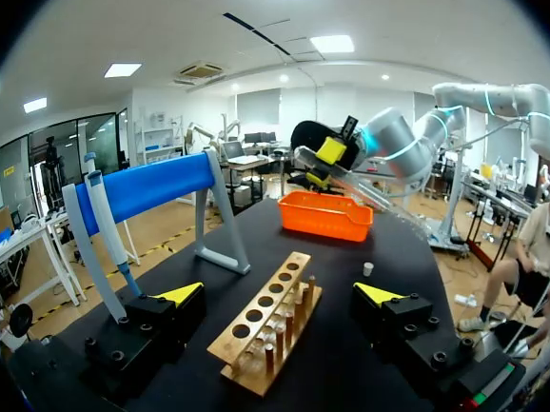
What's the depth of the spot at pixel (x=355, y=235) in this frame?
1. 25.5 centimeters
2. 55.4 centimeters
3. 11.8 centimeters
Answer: 2
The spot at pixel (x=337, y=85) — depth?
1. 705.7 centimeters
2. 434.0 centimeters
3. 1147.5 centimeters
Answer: 2
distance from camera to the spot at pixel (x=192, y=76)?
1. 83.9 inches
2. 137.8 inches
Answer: 2
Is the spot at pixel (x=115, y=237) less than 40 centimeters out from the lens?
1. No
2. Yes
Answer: 2
